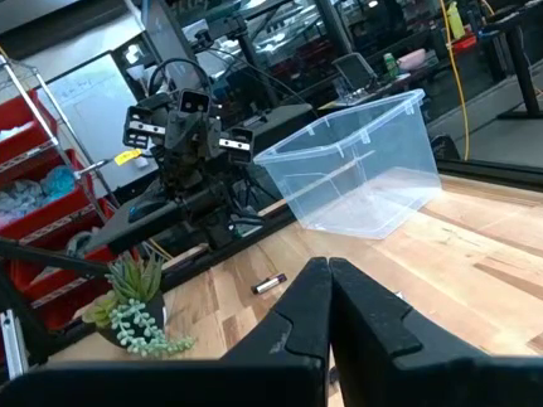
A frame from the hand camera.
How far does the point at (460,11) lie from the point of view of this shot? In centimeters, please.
313.2

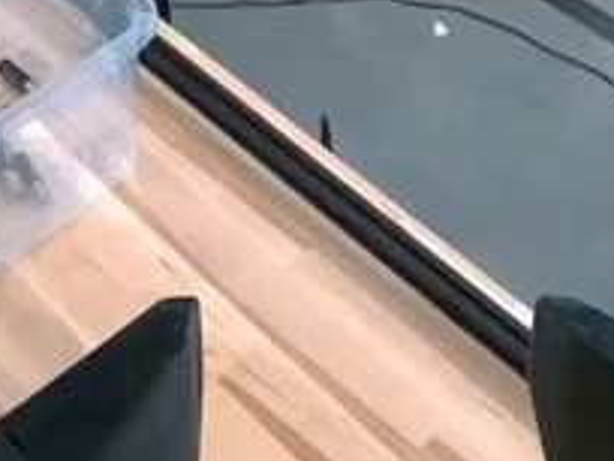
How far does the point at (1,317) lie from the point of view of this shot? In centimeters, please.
62.3

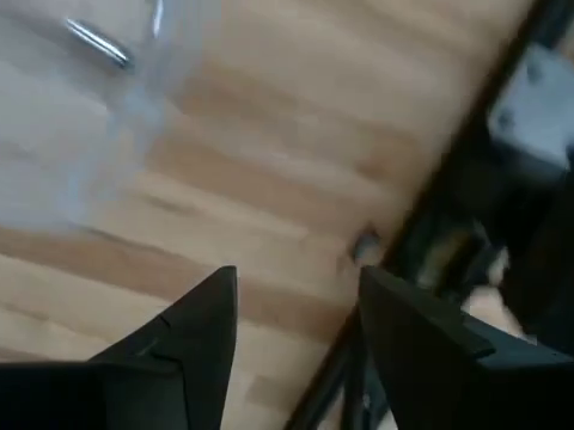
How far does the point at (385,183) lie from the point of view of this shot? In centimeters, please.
28.2

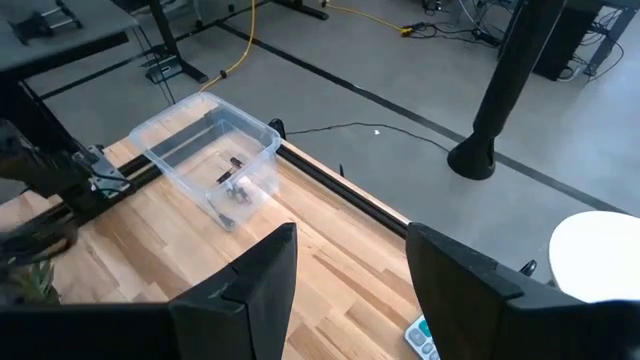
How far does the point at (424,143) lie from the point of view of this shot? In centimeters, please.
204.2

